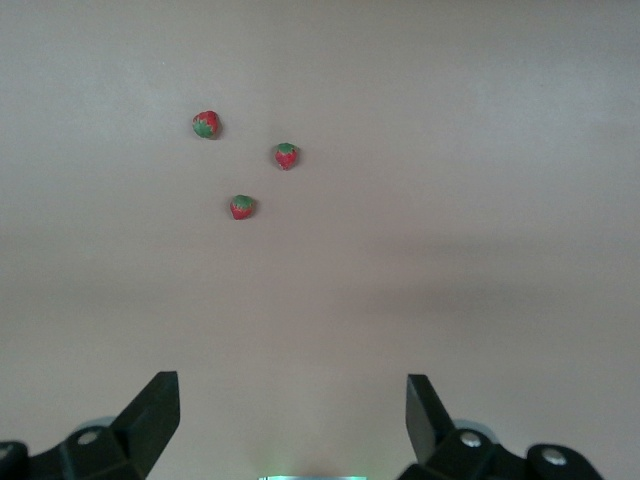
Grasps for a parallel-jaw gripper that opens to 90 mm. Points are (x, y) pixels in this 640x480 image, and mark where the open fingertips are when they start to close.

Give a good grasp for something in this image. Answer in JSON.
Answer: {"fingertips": [[270, 156], [302, 157]]}

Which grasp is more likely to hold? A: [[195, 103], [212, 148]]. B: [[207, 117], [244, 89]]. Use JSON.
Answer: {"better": "A", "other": "finger_hits_object"}

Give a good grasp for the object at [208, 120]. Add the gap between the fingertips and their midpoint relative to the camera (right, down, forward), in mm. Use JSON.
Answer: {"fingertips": [[204, 145], [211, 103]], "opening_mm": 58, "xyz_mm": [-161, -164, 541]}

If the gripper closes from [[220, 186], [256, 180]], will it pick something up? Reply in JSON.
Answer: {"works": false, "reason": "misses"}

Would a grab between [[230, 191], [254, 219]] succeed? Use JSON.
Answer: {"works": true}

